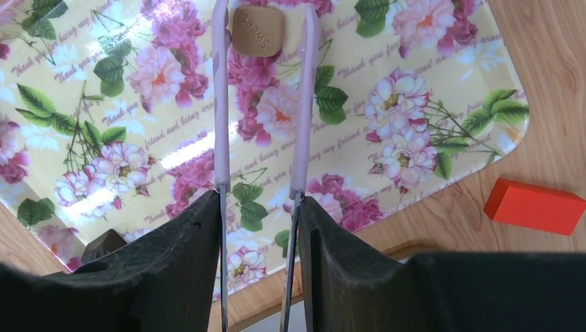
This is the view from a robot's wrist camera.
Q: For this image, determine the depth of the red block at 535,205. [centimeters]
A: Roughly 22.5 centimeters.
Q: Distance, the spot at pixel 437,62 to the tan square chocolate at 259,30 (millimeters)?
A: 99 millimeters or so.
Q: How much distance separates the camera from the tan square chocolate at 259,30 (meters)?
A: It's roughly 0.189 meters from the lens.
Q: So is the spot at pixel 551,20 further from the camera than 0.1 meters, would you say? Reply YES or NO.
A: YES
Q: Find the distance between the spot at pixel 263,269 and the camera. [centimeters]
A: Looks like 24.2 centimeters.
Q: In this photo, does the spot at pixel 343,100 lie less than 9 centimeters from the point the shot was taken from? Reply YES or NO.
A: NO
